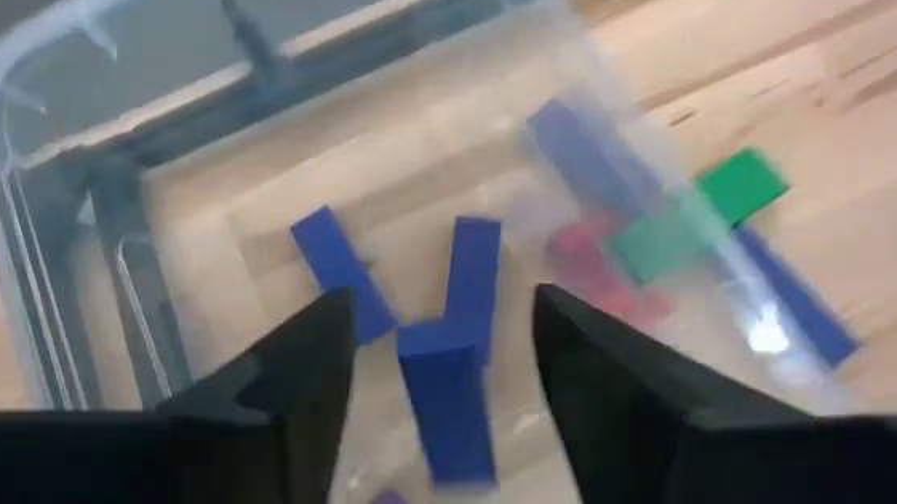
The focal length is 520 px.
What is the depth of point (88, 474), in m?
0.035
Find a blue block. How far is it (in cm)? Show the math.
Position in the image: (318, 232)
Opposite edges: (306, 216), (378, 337)
Apparent size = √((378 − 306)² + (337 − 216)²) = 141 px
Actual size ≈ 8.0 cm
Distance = focal length × actual size ÷ apparent size = 520 × 8.0 ÷ 141 = 29.5 cm
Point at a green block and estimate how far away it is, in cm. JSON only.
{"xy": [665, 239], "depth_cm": 27.1}
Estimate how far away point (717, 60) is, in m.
0.300
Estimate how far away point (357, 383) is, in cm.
28.0
